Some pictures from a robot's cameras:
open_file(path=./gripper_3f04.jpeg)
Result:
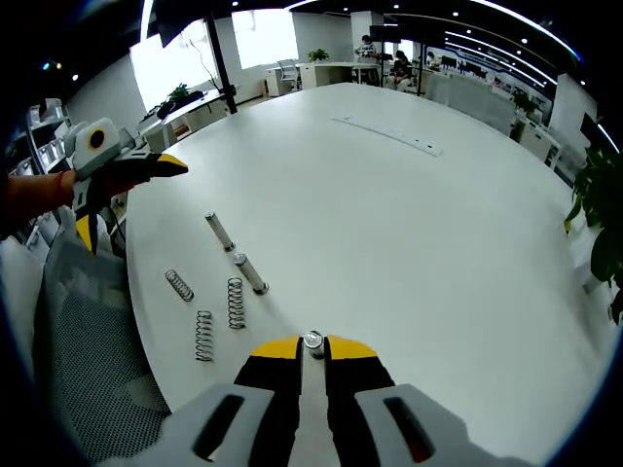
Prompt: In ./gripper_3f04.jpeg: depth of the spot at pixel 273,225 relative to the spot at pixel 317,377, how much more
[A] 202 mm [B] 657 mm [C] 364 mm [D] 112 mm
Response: [D] 112 mm

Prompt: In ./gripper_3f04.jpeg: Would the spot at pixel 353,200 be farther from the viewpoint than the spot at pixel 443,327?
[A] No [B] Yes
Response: [B] Yes

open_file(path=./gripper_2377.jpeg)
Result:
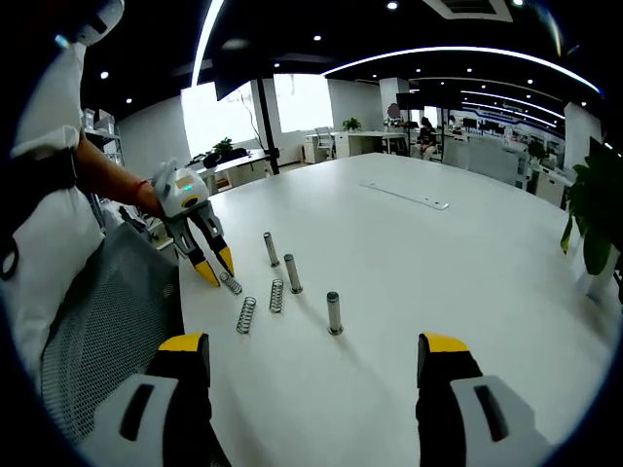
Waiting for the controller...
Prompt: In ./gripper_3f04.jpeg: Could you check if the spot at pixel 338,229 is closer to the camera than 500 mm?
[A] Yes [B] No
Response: [A] Yes

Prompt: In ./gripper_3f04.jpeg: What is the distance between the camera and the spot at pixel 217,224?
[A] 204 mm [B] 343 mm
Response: [A] 204 mm

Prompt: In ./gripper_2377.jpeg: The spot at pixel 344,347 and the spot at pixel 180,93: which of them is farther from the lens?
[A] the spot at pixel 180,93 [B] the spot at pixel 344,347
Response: [A] the spot at pixel 180,93

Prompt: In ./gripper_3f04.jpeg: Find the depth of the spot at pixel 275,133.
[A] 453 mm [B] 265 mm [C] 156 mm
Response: [A] 453 mm

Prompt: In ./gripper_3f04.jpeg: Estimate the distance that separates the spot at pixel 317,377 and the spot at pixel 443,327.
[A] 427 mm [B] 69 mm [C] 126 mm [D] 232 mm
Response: [C] 126 mm

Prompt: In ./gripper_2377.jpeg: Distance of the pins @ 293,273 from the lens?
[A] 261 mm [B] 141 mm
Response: [A] 261 mm

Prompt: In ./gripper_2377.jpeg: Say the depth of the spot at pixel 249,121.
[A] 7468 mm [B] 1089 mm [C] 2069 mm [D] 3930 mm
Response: [D] 3930 mm

